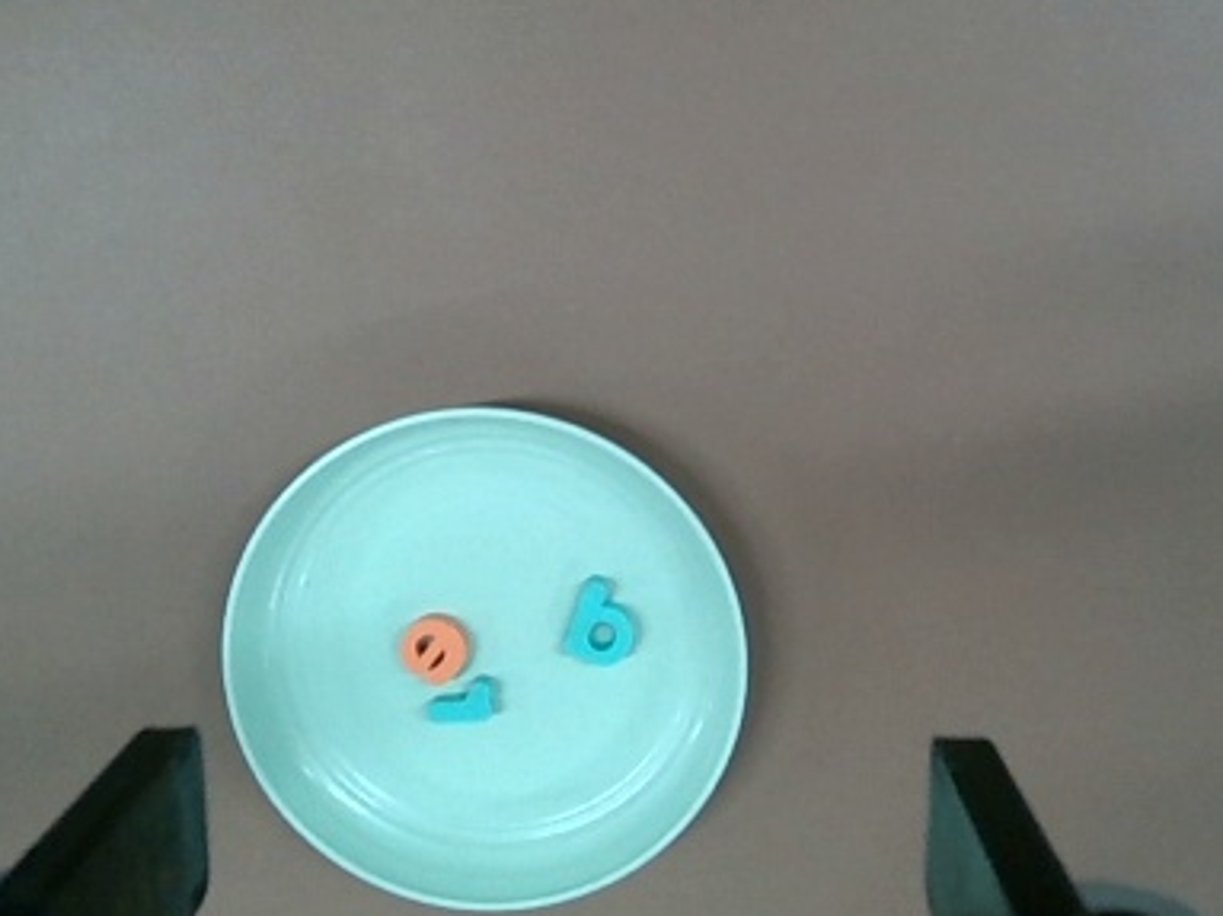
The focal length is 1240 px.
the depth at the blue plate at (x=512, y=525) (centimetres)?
about 48.2 cm
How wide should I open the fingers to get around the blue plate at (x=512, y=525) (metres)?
about 0.198 m
